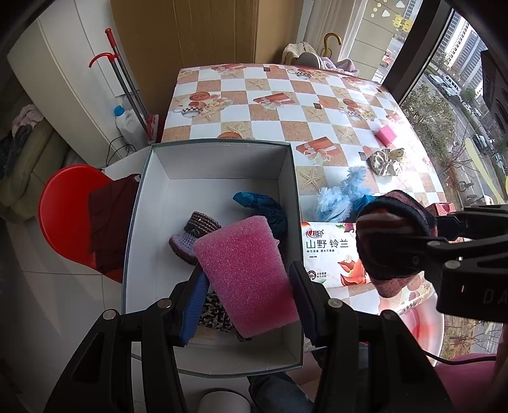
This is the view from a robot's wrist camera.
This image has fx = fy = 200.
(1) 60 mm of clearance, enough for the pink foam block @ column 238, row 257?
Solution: Yes
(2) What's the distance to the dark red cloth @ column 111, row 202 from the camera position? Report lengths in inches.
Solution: The camera sees the dark red cloth @ column 111, row 202 at a depth of 21.2 in.
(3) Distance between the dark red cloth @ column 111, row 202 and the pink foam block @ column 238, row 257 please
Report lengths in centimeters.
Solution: Going straight from the dark red cloth @ column 111, row 202 to the pink foam block @ column 238, row 257 covers 63.5 cm.
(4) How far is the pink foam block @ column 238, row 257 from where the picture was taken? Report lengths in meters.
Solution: In camera coordinates, the pink foam block @ column 238, row 257 has a depth of 0.103 m.
